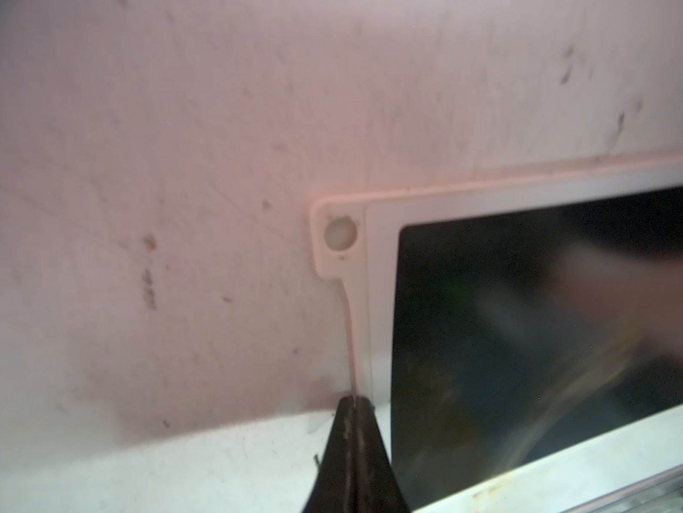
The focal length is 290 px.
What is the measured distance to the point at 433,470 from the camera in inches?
5.11

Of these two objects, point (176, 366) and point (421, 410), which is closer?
point (176, 366)

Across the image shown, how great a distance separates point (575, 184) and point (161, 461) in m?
0.139

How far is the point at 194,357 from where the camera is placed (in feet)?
0.246

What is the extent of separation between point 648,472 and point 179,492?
0.316 m

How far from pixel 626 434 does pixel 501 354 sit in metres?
0.144

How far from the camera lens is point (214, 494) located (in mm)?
100

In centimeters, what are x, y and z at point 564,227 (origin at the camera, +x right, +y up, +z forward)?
(6.3, 0.8, 7.9)

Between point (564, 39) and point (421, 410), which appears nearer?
point (564, 39)

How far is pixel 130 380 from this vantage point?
0.073 m

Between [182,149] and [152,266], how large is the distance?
0.024 meters

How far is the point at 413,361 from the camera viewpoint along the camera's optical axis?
0.094 m

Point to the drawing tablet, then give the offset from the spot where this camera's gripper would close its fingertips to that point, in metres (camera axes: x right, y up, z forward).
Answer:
(378, 288), offset (0.007, 0.041, -0.018)

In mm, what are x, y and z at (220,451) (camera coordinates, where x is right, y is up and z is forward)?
(-38, -57, 92)

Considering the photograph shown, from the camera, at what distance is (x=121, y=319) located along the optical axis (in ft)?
0.216

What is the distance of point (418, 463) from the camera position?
0.124 m

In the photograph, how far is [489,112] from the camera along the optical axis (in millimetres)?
63
